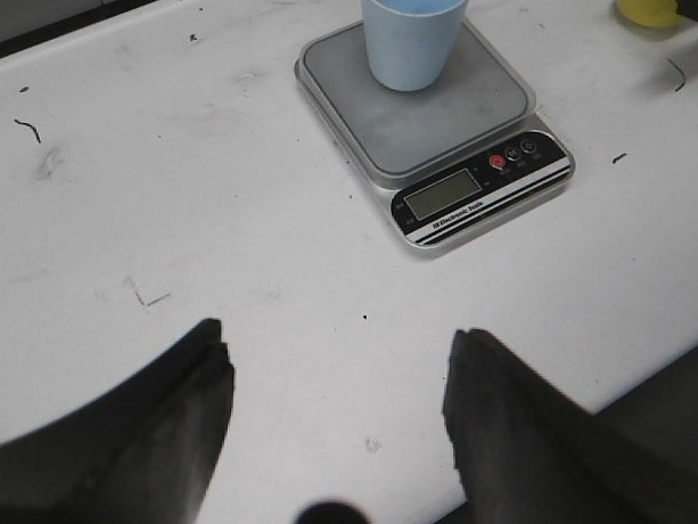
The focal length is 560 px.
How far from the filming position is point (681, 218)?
41.6 cm

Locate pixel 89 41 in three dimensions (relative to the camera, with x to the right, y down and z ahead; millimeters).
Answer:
(-230, -195, 490)

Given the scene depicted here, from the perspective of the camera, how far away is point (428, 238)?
1.267 ft

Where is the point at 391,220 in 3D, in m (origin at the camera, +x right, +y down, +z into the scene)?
(0.030, -0.029, 0.393)

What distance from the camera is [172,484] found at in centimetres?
8.9

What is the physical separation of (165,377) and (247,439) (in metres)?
0.277

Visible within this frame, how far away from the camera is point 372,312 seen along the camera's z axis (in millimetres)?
385

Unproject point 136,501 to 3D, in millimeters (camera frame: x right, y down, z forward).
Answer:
(-28, 32, 76)

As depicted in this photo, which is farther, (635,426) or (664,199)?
(664,199)

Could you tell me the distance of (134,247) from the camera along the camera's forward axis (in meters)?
0.406

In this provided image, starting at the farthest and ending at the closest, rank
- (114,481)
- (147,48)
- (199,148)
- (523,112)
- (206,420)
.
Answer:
(147,48)
(199,148)
(523,112)
(206,420)
(114,481)

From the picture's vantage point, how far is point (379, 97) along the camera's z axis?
0.415m

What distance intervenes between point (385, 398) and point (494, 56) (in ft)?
0.902

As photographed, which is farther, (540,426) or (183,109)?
(183,109)

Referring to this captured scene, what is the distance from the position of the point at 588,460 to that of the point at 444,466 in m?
0.289

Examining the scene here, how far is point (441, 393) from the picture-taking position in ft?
1.188

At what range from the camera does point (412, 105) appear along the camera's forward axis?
41.3 centimetres

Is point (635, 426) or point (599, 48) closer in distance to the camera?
point (635, 426)

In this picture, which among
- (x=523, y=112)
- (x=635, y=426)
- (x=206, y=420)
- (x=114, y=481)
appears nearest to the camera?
(x=114, y=481)

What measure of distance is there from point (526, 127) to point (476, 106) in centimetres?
4.4

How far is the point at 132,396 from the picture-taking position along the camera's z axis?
84 millimetres

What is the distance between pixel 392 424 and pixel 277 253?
0.142m

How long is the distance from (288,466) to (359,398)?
59 mm
